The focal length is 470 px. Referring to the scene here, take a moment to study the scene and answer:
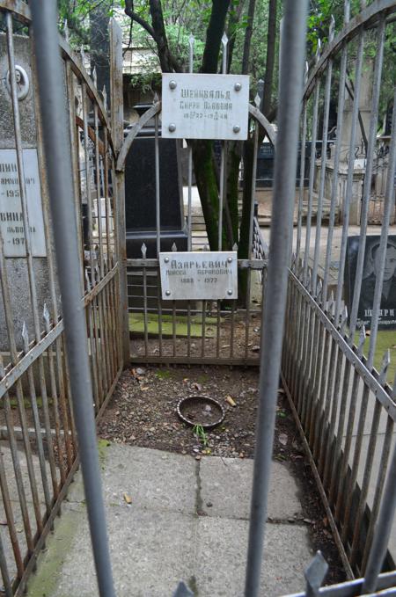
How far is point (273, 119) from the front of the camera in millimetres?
6188

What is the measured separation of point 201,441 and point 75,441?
973 millimetres

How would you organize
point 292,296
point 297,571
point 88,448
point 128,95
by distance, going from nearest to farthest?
point 88,448
point 297,571
point 292,296
point 128,95

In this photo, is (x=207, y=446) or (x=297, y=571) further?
(x=207, y=446)

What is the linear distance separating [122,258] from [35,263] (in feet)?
2.49

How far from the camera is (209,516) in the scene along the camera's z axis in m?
2.86

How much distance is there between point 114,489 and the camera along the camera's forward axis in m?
3.05

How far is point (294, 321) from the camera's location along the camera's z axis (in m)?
3.92

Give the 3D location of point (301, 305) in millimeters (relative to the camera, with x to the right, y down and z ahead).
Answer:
(807, 55, 3670)

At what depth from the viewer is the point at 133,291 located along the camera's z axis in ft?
18.9

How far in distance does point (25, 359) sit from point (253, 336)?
3.34 metres

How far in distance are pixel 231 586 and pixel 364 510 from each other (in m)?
0.78

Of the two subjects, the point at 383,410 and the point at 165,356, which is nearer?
the point at 383,410

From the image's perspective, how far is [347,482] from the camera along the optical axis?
8.30 ft

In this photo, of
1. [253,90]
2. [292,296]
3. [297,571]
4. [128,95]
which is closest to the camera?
[297,571]

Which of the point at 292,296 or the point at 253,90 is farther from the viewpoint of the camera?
the point at 253,90

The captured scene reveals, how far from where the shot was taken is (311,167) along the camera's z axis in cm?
320

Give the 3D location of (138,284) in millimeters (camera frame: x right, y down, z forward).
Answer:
(-731, -173, 5785)

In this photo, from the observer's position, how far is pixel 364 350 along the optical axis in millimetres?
4598

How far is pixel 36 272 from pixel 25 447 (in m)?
1.95

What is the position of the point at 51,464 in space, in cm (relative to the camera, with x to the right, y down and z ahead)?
(-82, 93, 264)

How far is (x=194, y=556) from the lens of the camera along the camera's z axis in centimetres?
256

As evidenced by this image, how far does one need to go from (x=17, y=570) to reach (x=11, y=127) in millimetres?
2974
